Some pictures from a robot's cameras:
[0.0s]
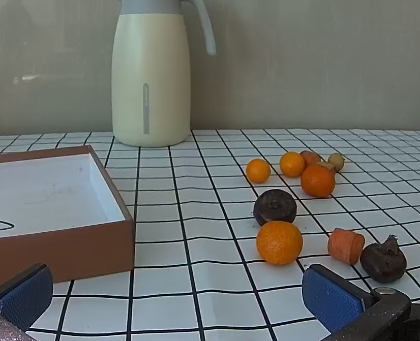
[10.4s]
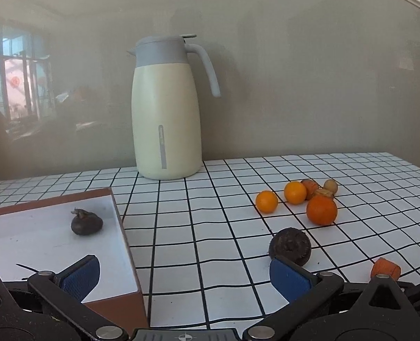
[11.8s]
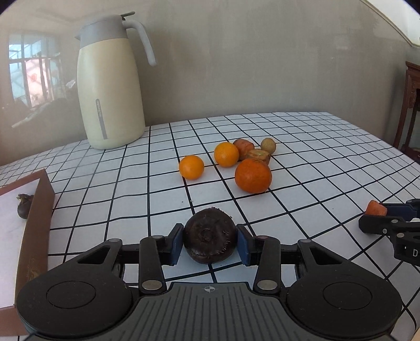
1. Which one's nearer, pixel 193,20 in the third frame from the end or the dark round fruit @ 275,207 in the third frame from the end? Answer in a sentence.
Comparing how far pixel 193,20 in the third frame from the end and the dark round fruit @ 275,207 in the third frame from the end are from the camera, the nearer is the dark round fruit @ 275,207 in the third frame from the end.
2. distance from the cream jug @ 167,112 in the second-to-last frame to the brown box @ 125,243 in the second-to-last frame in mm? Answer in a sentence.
The vector from the cream jug @ 167,112 in the second-to-last frame to the brown box @ 125,243 in the second-to-last frame has a length of 289 millimetres.
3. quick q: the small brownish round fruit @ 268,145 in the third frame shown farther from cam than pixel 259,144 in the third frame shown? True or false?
false
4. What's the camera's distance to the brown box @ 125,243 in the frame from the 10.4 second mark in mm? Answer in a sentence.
The estimated depth of the brown box @ 125,243 in the frame from the 10.4 second mark from the camera is 214 millimetres.
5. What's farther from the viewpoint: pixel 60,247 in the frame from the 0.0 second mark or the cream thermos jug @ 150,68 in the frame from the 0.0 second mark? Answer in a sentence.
Comparing the cream thermos jug @ 150,68 in the frame from the 0.0 second mark and pixel 60,247 in the frame from the 0.0 second mark, the more distant object is the cream thermos jug @ 150,68 in the frame from the 0.0 second mark.
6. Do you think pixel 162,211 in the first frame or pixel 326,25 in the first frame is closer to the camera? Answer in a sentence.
Comparing how far pixel 162,211 in the first frame and pixel 326,25 in the first frame are from the camera, the nearer is pixel 162,211 in the first frame.
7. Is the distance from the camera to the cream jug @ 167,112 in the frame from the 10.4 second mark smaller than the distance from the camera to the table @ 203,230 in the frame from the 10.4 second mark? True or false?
false
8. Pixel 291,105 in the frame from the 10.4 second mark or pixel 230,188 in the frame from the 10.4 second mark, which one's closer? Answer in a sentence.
Depth-wise, of pixel 230,188 in the frame from the 10.4 second mark and pixel 291,105 in the frame from the 10.4 second mark, the nearer is pixel 230,188 in the frame from the 10.4 second mark.
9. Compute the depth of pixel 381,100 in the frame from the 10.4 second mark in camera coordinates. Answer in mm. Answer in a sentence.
The scene depth at pixel 381,100 in the frame from the 10.4 second mark is 645 millimetres.
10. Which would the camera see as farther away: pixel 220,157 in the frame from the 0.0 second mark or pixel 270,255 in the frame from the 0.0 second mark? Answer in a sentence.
Of pixel 220,157 in the frame from the 0.0 second mark and pixel 270,255 in the frame from the 0.0 second mark, the camera is farther from pixel 220,157 in the frame from the 0.0 second mark.
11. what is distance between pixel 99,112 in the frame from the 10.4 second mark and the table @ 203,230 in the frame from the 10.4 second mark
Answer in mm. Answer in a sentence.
Pixel 99,112 in the frame from the 10.4 second mark and the table @ 203,230 in the frame from the 10.4 second mark sit about 410 millimetres from each other.
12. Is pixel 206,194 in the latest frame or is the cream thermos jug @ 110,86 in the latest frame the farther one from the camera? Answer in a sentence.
Out of pixel 206,194 in the latest frame and the cream thermos jug @ 110,86 in the latest frame, the one further from the camera is the cream thermos jug @ 110,86 in the latest frame.
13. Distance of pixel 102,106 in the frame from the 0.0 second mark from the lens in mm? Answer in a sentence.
The picture puts pixel 102,106 in the frame from the 0.0 second mark at a depth of 718 millimetres.
